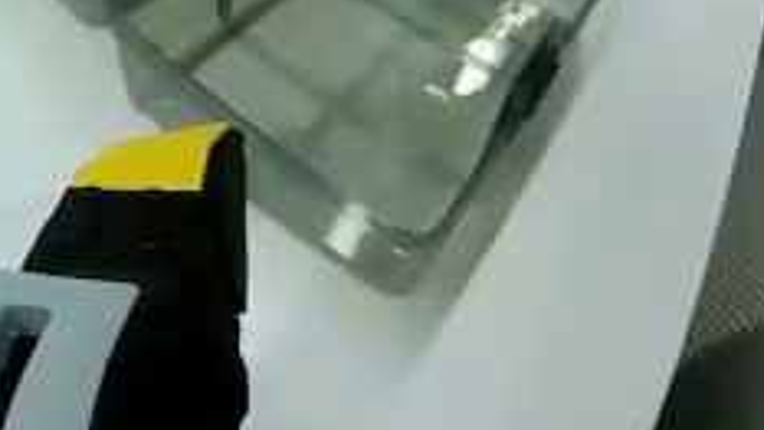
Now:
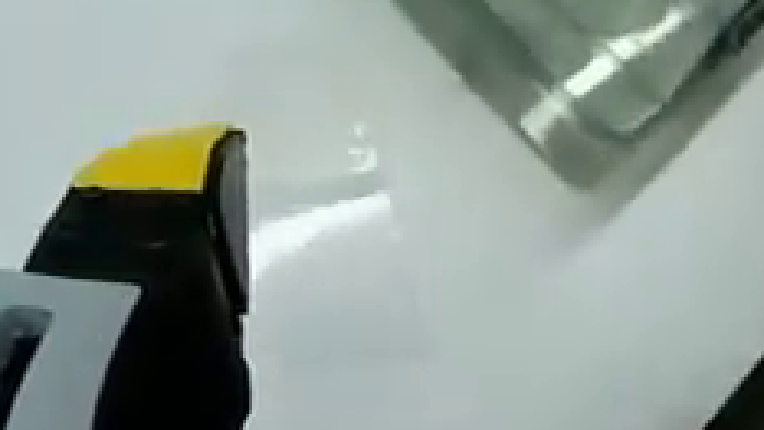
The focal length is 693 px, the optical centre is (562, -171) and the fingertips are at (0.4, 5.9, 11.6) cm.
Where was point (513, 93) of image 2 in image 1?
[302, 206]
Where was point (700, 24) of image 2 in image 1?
[488, 92]
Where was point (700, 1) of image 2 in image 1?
[483, 67]
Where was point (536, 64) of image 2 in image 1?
[315, 171]
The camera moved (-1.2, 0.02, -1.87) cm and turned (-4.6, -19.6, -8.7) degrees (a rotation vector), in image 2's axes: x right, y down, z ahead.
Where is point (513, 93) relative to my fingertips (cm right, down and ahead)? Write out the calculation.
Match in image 1: (302, 206)
Lens distortion: too large to triangulate
Depth by eye ≈ 20.3 cm
Right of the camera ≈ -1.5 cm
Down from the camera ≈ 8.2 cm
From the fingertips = (right, down, depth) − fingertips = (-1.5, 8.2, 20.3) − (0.4, 5.9, 11.6) = (-1.9, 2.3, 8.7) cm
Between the fingers? no
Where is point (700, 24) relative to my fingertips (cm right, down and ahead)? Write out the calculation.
Match in image 1: (488, 92)
Lens distortion: too large to triangulate
Depth by eye ≈ 27.1 cm
Right of the camera ≈ 5.6 cm
Down from the camera ≈ 8.0 cm
From the fingertips = (right, down, depth) − fingertips = (5.6, 8.0, 27.1) − (0.4, 5.9, 11.6) = (5.2, 2.1, 15.5) cm
Between the fingers? no
